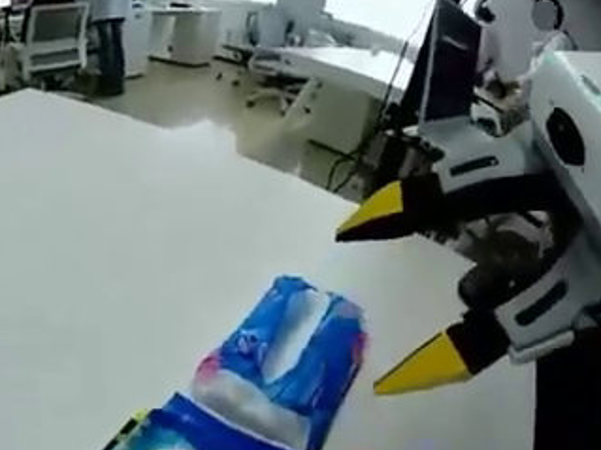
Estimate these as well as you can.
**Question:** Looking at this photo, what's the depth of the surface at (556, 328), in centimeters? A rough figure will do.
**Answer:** About 14 cm.

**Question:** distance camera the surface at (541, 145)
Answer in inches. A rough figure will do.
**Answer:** 6 in.

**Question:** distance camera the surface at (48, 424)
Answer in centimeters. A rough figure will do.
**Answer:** The surface at (48, 424) sits about 22 cm away.

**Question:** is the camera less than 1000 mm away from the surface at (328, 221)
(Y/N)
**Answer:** Y

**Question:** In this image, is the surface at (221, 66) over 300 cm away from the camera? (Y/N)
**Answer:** Y

